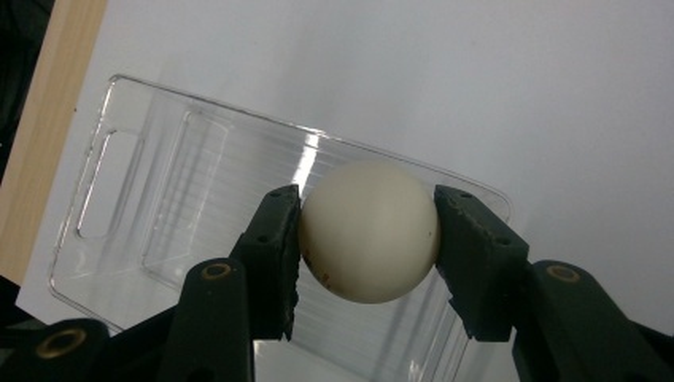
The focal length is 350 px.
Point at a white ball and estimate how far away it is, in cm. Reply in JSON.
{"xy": [367, 222], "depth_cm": 7.7}
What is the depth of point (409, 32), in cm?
26.1
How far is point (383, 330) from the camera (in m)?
0.257
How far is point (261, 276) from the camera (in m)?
0.073
